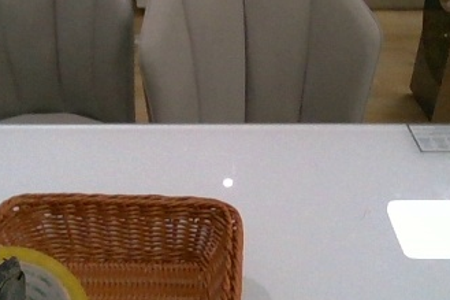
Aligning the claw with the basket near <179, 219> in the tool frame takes 35mm left and 253mm down.
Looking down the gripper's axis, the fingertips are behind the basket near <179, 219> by 359mm.
